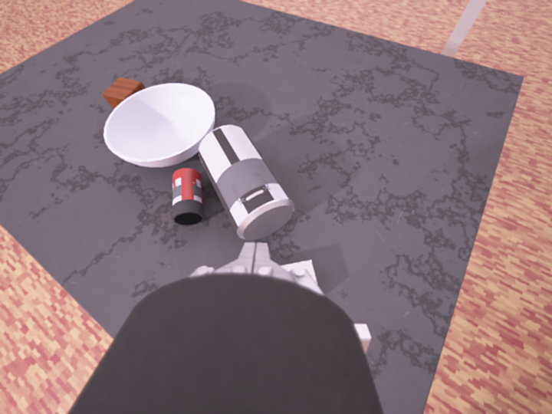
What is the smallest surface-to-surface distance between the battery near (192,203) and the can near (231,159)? around 10 mm
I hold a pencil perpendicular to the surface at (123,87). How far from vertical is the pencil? around 0°
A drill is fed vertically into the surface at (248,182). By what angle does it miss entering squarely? around 3°
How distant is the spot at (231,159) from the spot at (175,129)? around 167 mm
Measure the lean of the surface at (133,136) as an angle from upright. around 47°
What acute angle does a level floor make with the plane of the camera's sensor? around 28°
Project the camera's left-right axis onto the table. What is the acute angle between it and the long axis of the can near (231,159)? around 61°
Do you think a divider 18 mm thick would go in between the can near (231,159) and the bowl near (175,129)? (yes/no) no
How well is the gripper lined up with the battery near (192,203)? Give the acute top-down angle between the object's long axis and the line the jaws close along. around 78°
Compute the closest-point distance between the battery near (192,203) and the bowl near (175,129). around 13 mm
